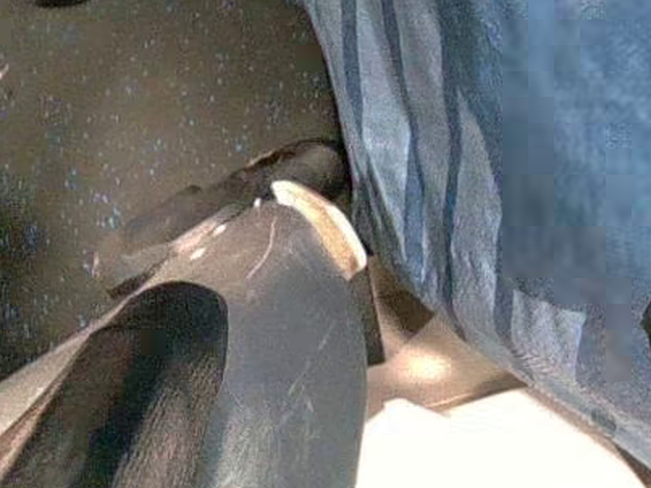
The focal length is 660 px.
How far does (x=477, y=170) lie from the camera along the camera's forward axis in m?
0.248

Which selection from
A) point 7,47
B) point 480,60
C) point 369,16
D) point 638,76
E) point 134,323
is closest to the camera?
point 134,323

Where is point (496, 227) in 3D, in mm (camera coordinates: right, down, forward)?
(65, -6, 246)

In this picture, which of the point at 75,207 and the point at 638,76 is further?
the point at 75,207

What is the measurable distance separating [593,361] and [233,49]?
1.483ft

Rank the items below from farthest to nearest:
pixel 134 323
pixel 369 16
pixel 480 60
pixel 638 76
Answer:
pixel 369 16
pixel 480 60
pixel 638 76
pixel 134 323

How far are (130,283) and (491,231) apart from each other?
5.70 inches

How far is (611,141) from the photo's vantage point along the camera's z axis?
6.68 inches

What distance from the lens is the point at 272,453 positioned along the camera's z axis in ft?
0.381

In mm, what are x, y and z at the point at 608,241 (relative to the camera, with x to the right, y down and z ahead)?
(81, -1, 185)

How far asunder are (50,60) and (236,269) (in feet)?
1.581

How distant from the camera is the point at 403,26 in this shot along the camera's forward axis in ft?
0.870

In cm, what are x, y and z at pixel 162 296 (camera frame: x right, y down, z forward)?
(-2.2, 0.7, 9.0)

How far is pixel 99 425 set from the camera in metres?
0.064

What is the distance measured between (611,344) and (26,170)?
0.544m

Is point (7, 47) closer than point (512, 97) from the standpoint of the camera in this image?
No

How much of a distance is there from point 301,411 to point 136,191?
0.506 metres

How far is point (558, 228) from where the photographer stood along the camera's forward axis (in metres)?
0.206

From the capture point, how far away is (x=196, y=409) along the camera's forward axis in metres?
0.082

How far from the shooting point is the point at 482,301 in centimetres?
28.3

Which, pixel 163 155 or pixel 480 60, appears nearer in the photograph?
pixel 480 60

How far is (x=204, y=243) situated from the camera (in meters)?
0.232

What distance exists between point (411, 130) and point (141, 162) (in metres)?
0.355
